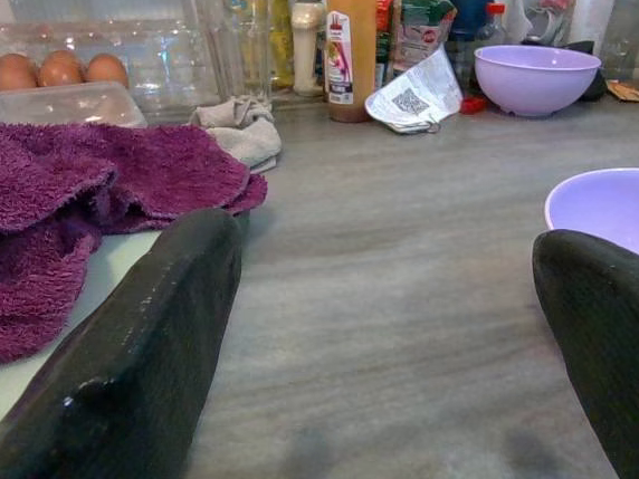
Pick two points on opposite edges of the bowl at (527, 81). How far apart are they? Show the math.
Real size ≈ 12.0 cm
Edges: (478, 81), (591, 81)
Apparent size = 591 - 478 = 113 px
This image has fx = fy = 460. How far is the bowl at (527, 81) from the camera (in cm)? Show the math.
Depth = focal length × real size / apparent size = 460 × 12.0 / 113 = 48.8 cm
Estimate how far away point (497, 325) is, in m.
0.224
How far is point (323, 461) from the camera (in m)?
0.163
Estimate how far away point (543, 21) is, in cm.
60.5
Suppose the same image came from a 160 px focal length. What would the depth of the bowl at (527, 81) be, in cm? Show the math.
Depth = focal length × real size / apparent size = 160 × 12.0 / 113 = 17.0 cm
